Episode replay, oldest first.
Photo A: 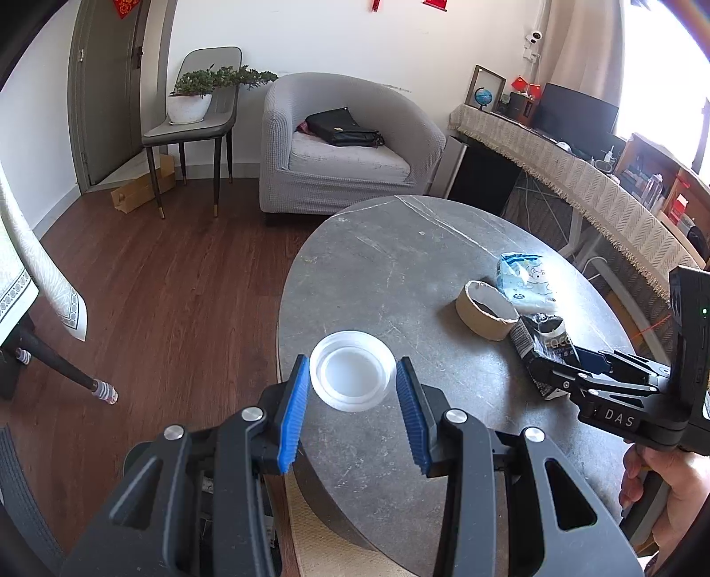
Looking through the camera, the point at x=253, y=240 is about 105.2 cm away.
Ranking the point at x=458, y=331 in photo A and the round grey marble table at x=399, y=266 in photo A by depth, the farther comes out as the round grey marble table at x=399, y=266 in photo A.
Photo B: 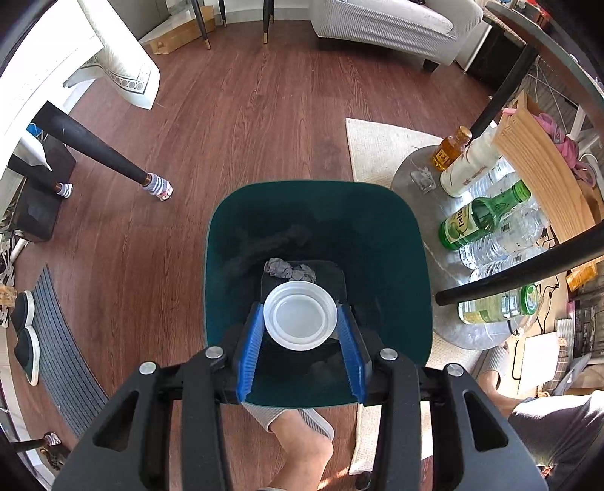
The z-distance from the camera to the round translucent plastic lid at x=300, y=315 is 12.5 cm.
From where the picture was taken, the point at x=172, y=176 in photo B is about 55.3 cm away.
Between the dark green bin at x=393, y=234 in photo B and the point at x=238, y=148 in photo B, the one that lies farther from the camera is the point at x=238, y=148 in photo B.
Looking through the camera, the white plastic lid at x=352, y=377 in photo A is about 12.2 cm away.
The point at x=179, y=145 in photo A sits 111.4 cm from the camera.
